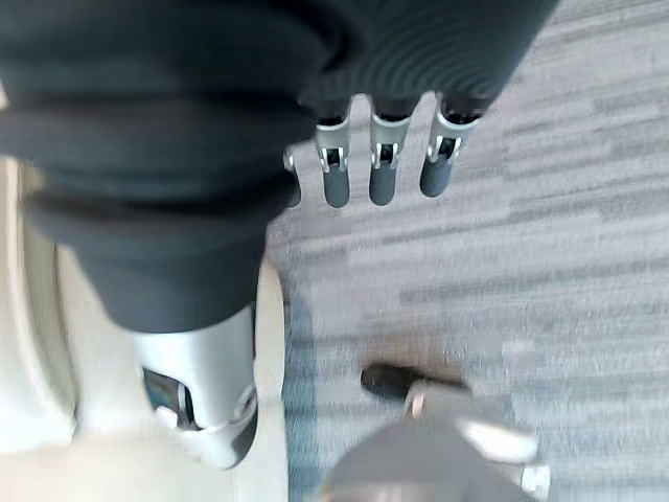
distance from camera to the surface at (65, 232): 1.9 inches
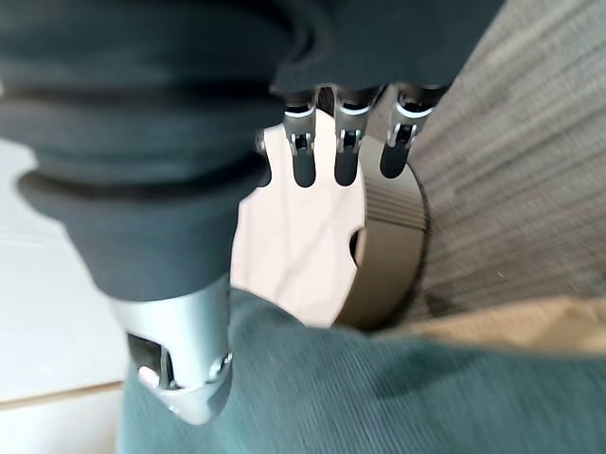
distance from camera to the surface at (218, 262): 2.7 inches
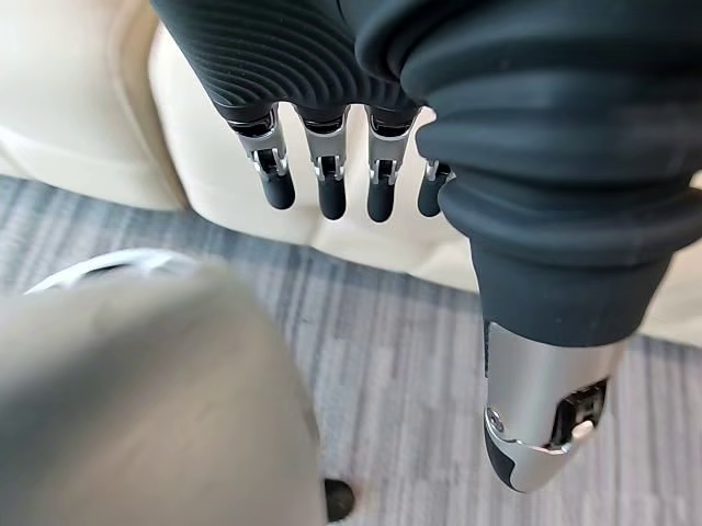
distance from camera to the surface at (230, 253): 25.6 inches
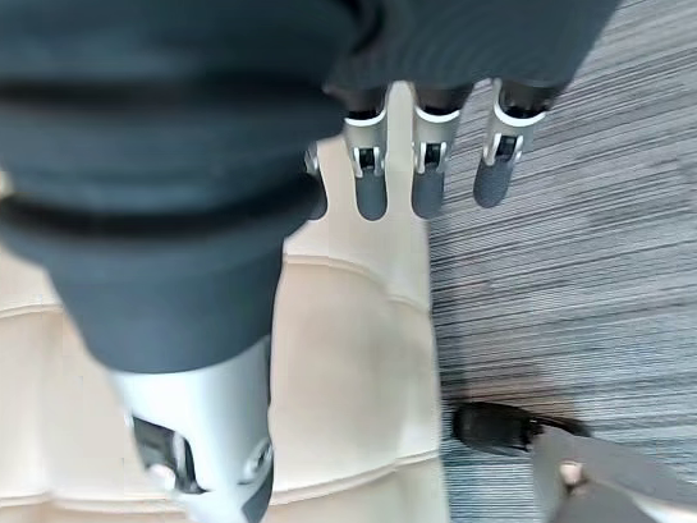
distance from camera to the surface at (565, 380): 22.6 inches
